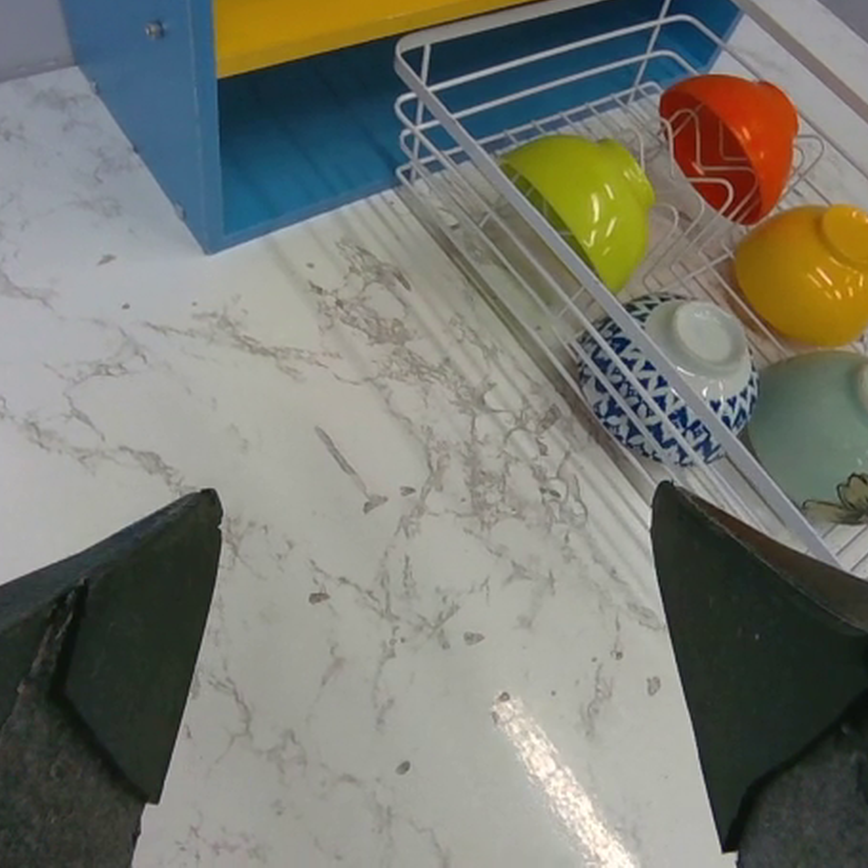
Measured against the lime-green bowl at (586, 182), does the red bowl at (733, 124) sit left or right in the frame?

right

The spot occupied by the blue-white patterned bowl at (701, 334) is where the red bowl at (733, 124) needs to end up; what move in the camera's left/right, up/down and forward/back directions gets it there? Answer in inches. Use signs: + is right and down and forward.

(-1.4, +5.4, -1.6)

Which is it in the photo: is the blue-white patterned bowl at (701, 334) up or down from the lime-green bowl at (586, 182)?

down

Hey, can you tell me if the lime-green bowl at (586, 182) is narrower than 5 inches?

yes

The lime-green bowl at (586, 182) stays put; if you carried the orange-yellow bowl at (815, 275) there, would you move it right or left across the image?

left

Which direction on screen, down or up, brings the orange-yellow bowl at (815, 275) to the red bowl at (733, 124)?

up

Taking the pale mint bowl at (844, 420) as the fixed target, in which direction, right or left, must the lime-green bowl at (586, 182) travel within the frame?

right

